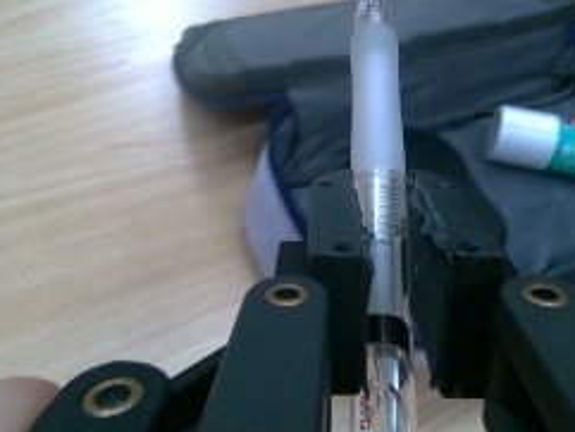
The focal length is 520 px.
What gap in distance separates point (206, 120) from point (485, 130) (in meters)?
0.139

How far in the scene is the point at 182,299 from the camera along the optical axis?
205mm

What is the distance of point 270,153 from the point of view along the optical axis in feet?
0.639

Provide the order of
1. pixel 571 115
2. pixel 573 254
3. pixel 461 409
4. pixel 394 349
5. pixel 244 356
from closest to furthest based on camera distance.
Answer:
pixel 244 356, pixel 394 349, pixel 461 409, pixel 573 254, pixel 571 115

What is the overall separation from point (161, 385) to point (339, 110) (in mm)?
184

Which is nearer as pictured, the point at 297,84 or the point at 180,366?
the point at 180,366

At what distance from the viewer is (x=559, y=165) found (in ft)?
0.728

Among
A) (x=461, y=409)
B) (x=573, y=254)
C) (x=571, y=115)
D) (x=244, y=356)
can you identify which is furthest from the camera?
(x=571, y=115)

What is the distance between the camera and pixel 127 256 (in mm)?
215

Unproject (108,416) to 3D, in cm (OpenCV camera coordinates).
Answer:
(-1.9, 2.2, 5.9)

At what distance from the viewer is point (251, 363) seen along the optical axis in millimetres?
62

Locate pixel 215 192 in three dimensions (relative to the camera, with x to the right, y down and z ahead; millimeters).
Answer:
(-31, -11, 235)

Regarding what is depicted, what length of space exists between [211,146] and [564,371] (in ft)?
0.693

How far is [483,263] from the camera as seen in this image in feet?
0.248

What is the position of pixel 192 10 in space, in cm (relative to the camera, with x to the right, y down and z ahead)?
(-5.7, -12.3, 31.4)

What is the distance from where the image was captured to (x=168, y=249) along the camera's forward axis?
0.218 meters

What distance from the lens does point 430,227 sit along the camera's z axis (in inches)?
3.51

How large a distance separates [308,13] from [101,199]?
0.480 feet

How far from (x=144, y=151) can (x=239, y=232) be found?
64 mm

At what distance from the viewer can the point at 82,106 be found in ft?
0.864

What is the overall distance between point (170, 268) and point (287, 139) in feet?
0.236

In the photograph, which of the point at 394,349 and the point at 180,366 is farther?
the point at 180,366

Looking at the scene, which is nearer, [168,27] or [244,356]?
[244,356]
